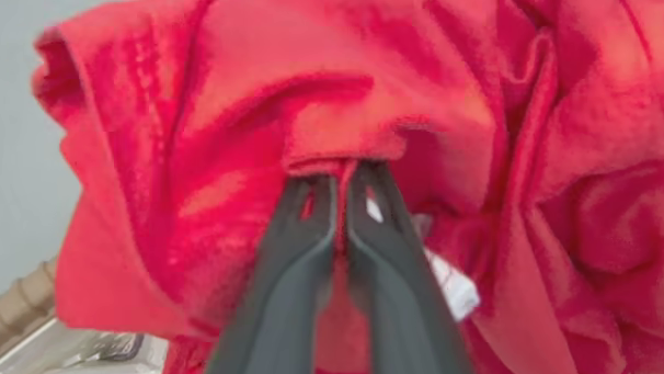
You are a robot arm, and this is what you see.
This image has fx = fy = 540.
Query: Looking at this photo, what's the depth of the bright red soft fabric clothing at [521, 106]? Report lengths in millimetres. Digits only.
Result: 131
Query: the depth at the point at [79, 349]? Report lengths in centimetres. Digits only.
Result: 15.5
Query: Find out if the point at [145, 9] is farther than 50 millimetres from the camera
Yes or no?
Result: yes
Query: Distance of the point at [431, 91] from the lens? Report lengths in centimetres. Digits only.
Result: 10.7
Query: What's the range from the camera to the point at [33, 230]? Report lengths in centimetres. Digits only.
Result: 27.7
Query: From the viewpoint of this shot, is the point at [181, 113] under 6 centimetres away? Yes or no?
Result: no
